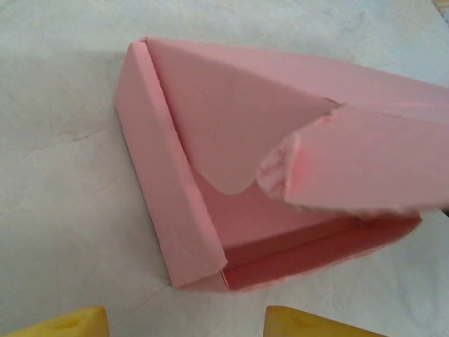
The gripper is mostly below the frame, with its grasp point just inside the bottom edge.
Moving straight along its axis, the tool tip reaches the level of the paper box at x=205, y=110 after 45 mm.
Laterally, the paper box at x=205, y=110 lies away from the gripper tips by 7 mm to the right.
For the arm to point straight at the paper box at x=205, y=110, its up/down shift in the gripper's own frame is 51 mm up.
